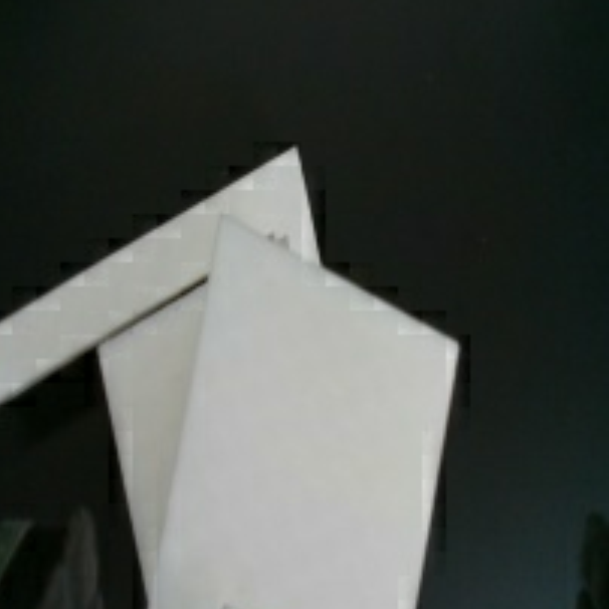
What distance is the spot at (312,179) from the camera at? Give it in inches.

Around 10.8 in.

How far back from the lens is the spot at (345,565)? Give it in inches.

Its depth is about 4.4 in.

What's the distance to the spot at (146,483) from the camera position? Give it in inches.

5.4 in from the camera.

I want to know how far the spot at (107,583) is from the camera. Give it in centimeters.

Estimated at 26.2 cm.

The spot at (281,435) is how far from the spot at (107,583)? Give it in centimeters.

Somewhere around 19.6 cm.

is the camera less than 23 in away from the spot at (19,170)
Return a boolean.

True

